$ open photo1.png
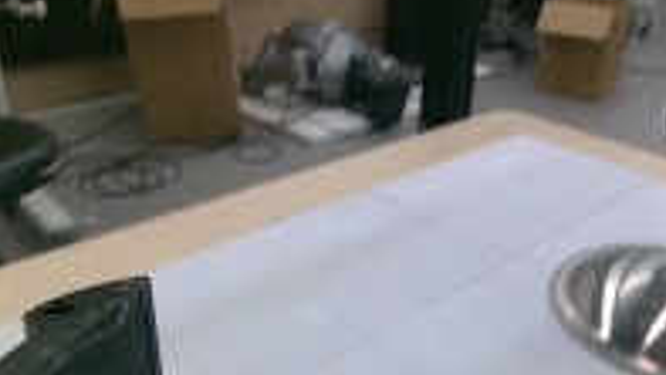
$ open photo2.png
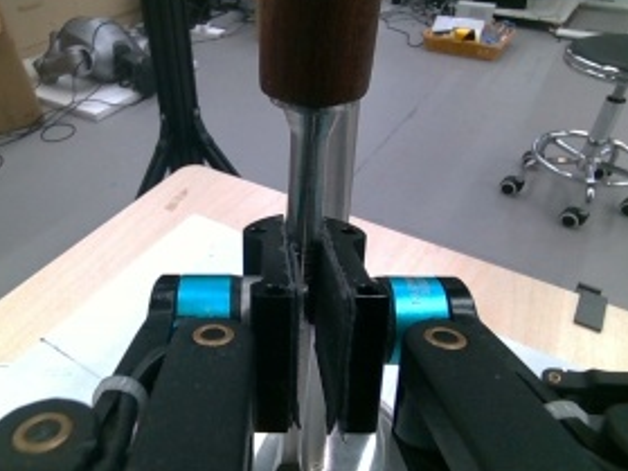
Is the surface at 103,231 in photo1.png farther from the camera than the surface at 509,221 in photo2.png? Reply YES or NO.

YES.

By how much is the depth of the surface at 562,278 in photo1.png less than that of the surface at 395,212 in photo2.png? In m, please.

1.18 meters.

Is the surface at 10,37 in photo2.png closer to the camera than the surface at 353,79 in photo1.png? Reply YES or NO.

YES.

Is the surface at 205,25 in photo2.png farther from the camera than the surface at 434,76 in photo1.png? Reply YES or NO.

YES.

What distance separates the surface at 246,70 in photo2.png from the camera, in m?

2.45 meters.

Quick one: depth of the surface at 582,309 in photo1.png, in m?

0.38 meters.

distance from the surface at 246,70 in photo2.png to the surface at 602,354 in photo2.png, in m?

2.31 meters.

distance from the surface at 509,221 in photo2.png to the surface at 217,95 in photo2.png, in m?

1.37 meters.

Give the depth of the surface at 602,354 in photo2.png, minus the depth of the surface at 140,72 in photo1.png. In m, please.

-1.83 meters.

